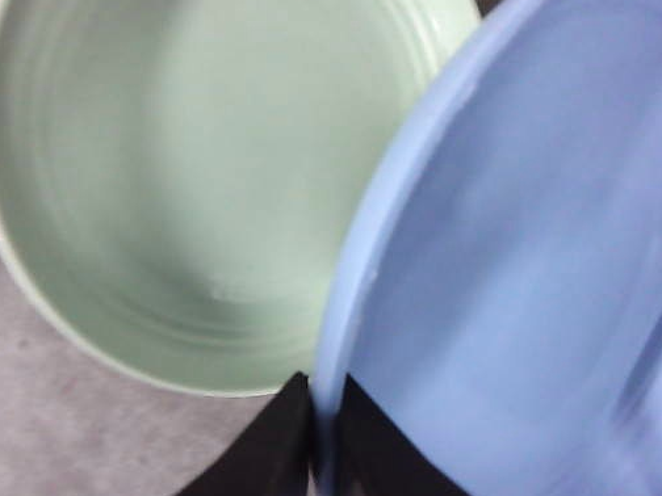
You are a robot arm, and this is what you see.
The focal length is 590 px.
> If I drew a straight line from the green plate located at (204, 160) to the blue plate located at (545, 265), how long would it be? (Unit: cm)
13.1
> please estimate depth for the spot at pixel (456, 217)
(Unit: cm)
13.0
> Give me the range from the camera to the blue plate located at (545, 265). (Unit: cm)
16.0
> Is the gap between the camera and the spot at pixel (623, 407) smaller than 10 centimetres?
no
